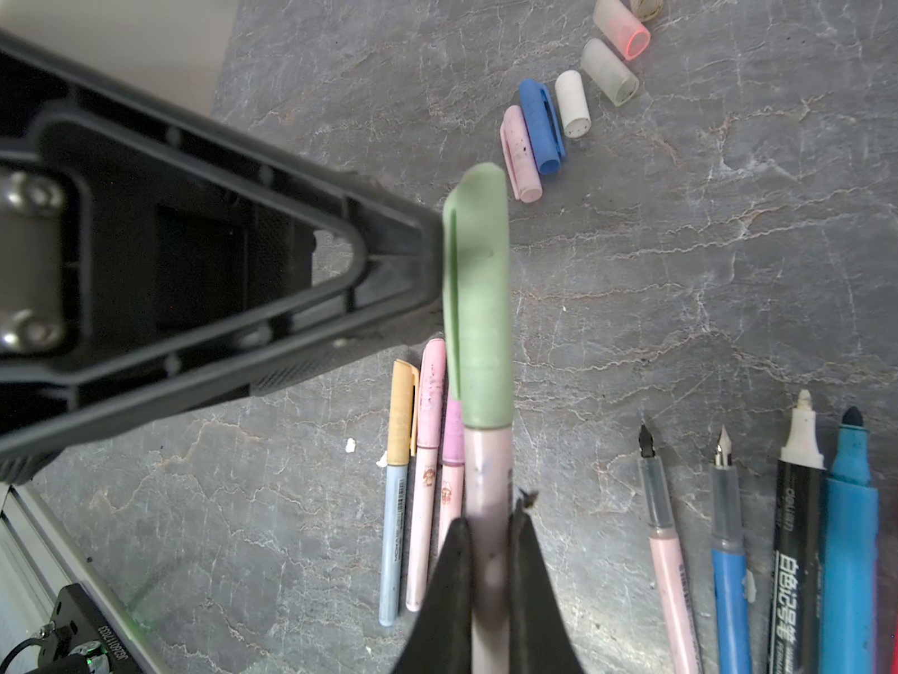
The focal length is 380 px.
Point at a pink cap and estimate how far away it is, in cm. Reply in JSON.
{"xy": [521, 167], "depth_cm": 22.0}
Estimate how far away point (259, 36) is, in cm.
40.1
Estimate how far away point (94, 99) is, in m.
0.06
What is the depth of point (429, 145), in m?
0.27
